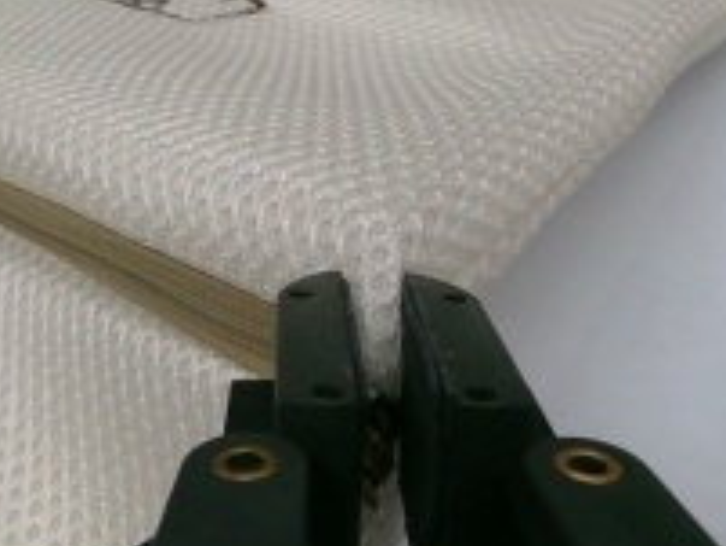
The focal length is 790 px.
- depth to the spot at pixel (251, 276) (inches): 4.9
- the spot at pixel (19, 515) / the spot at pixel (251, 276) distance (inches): 2.1
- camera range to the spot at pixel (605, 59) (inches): 7.2
